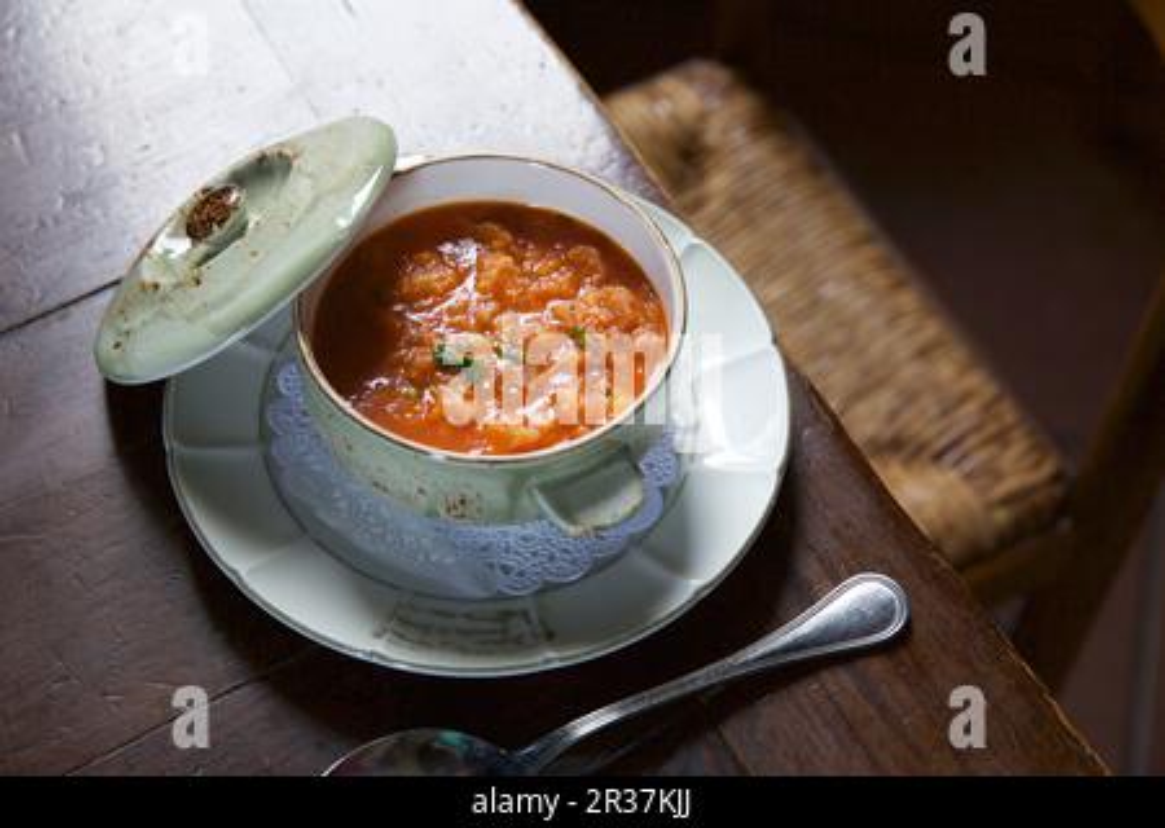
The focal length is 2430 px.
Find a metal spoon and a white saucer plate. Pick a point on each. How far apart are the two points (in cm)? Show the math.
Metal spoon: pixel (790, 642), depth ~ 78.5 cm
White saucer plate: pixel (490, 624), depth ~ 77.6 cm
Offset in the image plane ~ 9.7 cm
Depth offset = 78.5 - 77.6 = 0.9 cm
Total distance = sqrt(offset in the image plane**2 + depth offset**2) = sqrt(9.7**2 + 0.9**2) = 9.7 cm
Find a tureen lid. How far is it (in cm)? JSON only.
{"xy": [244, 249], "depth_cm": 76.6}
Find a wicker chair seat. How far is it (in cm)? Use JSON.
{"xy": [847, 311], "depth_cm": 111.7}
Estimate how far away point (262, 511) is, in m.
0.80
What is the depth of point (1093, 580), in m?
1.09
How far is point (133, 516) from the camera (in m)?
0.80
